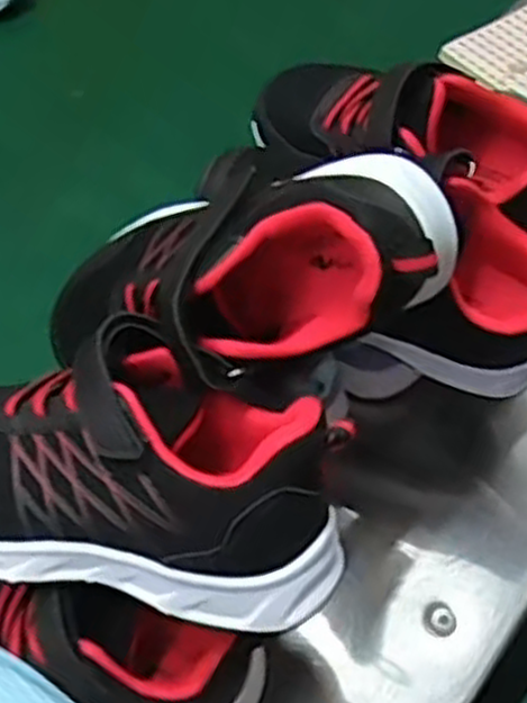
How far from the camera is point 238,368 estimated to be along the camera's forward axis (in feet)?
1.061

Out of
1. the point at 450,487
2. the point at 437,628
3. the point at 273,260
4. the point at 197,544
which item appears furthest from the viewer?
the point at 450,487

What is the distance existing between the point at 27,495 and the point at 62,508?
0.015m

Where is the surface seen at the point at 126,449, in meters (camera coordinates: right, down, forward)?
(-0.047, 0.033, 0.296)

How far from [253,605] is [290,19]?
1422mm

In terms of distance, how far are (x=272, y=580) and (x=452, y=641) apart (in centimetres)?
13.8

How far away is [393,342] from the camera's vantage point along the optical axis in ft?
1.306

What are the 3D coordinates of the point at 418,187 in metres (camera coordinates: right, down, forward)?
(0.060, -0.063, 0.328)

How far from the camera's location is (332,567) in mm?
311

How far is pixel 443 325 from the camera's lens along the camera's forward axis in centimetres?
39.0

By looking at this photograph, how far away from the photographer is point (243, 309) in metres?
0.376

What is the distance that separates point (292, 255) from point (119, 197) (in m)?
0.278

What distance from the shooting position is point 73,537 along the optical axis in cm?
31.3

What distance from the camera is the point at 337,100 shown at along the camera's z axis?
43.3cm

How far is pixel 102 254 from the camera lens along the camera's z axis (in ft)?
1.232

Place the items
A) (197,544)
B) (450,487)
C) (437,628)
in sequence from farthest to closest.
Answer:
(450,487), (437,628), (197,544)

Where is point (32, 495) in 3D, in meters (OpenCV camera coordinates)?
(-0.085, 0.052, 0.315)

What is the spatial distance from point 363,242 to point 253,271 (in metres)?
0.086

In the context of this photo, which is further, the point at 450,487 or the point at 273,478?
the point at 450,487

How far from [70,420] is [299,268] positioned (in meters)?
0.115

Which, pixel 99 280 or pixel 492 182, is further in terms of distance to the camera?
pixel 492 182

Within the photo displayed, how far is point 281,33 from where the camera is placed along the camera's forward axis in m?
1.534

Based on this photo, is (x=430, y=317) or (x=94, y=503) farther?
(x=430, y=317)
